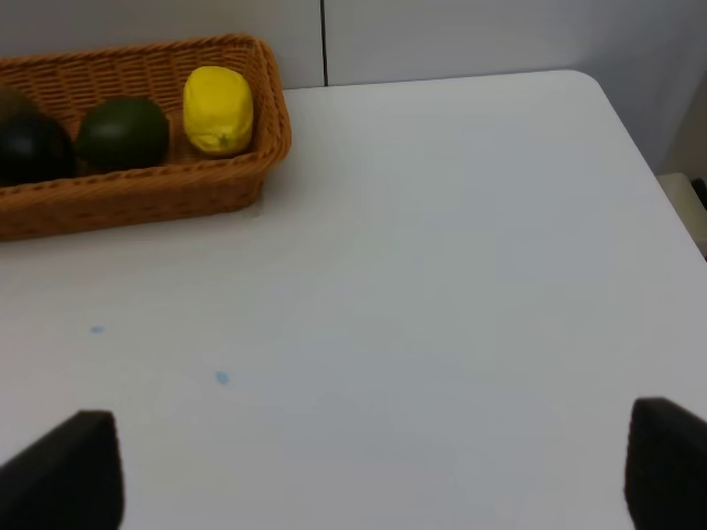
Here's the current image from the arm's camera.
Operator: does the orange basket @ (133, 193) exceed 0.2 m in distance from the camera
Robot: Yes
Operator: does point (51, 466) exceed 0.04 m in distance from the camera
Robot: Yes
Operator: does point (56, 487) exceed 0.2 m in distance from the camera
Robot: No
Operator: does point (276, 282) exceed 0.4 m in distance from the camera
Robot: Yes
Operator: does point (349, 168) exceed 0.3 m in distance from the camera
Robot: Yes
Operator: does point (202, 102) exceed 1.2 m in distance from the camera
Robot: No
